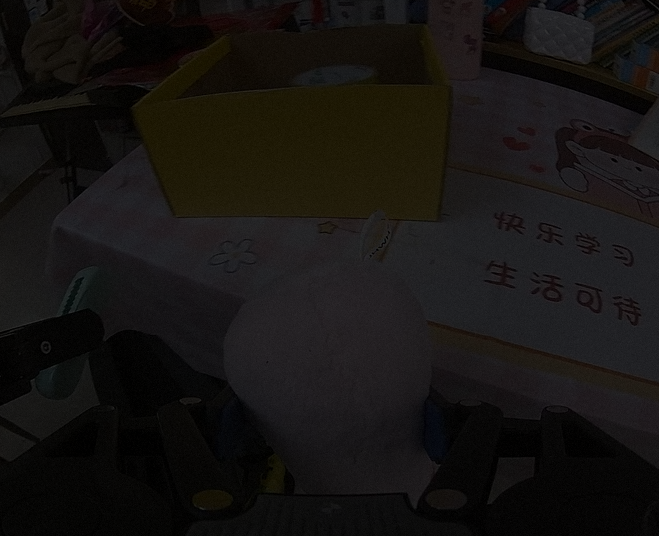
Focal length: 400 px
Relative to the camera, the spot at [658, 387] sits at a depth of 195 mm.
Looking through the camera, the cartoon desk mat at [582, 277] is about 266 mm away.
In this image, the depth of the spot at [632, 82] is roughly 488 mm.
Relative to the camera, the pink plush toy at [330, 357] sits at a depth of 103 mm.
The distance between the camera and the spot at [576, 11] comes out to 483 mm.
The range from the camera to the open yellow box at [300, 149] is 284 mm.
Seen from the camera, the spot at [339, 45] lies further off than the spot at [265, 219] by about 68 mm.
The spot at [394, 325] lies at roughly 110 mm from the camera.
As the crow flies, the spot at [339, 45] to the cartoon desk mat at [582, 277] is 349 mm.
